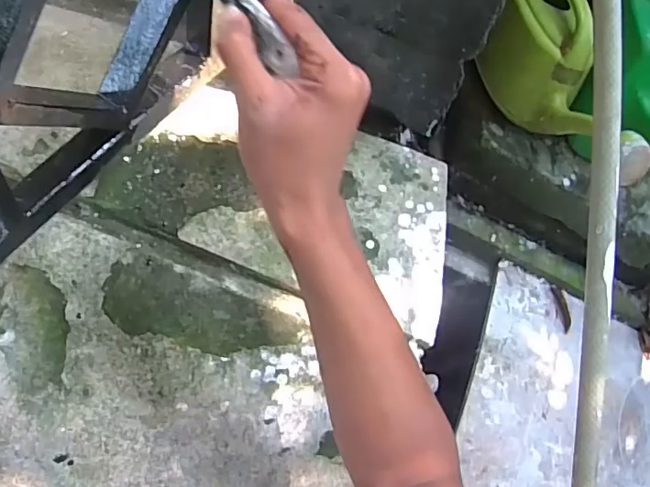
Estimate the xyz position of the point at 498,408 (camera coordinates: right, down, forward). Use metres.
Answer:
(0.258, 0.228, 0.749)

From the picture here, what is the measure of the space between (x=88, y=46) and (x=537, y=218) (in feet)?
2.307

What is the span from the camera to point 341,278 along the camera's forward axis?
1.076ft

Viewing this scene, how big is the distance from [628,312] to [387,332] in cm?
74.6

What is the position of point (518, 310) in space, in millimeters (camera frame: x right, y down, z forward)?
(303, 103, 829)

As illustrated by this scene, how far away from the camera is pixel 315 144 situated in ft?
0.977

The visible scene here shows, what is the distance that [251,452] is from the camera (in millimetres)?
575

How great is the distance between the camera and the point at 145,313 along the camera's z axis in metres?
0.580

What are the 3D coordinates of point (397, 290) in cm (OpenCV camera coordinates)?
(8.4, 5.2, 63.5)

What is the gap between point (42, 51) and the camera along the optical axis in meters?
0.637

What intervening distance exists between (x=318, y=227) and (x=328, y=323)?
62 mm

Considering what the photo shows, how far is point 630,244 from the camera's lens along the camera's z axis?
0.786 m

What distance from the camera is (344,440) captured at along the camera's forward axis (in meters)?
0.375

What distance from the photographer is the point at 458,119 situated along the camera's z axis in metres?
0.811

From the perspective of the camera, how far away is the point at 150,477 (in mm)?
555
